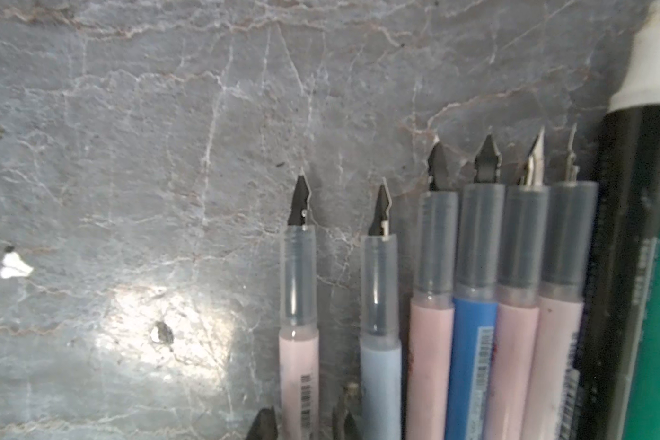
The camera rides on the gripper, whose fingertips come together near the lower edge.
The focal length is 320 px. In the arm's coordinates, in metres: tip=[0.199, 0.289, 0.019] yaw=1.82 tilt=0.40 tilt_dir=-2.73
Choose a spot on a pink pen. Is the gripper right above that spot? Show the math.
Pink pen: at (297, 356)
Where the gripper would land: (297, 428)
Gap right in the picture: about 0.000 m
Gap up in the picture: about 0.022 m
Picture right, in the arm's axes = (cos(yaw), sin(yaw)) = (cos(1.82), sin(1.82)) = (-0.247, 0.969)
Picture up, in the arm's axes = (-sin(yaw), cos(yaw)) = (-0.969, -0.247)
Move = gap right * picture right + gap up * picture up = 0.000 * (-0.247, 0.969) + 0.022 * (-0.969, -0.247) = (-0.021, -0.005) m
Target = tip + move = (0.199, 0.289) + (-0.021, -0.005) = (0.178, 0.284) m
Length of the move = sqrt((-0.021)^2 + (-0.005)^2) = 0.022 m
Lined up (within 0.02 m)? 0.022 >= 0.02, so no
